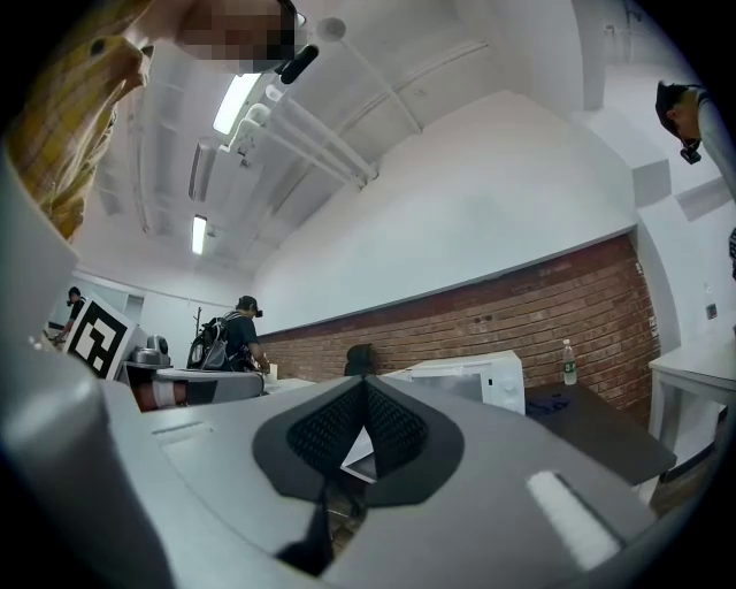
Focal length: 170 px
The surface at (515, 311) sits 82.7cm from the camera.
The surface at (491, 250) sits 86.5cm from the camera.
The surface at (345, 209) sits 190.3cm from the camera.
The microwave @ (466, 380) sits 55.8cm from the camera.
The surface at (293, 184) sits 200.4cm from the camera.
The surface at (326, 376) sits 177.7cm from the camera.
